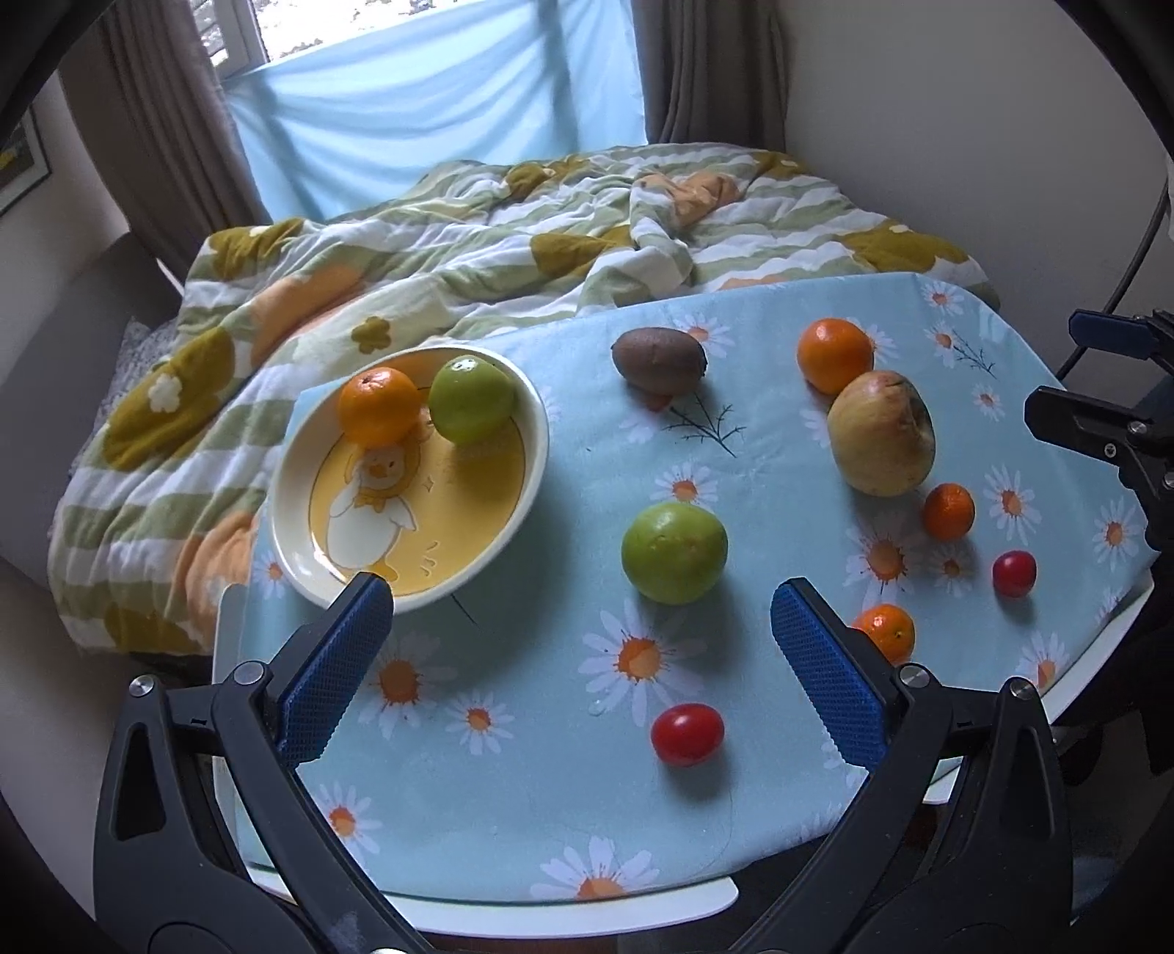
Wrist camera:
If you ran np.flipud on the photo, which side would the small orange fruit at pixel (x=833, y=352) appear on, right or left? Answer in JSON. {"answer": "right"}
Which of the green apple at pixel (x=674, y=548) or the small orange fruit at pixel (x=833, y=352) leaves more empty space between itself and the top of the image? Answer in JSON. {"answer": "the green apple"}
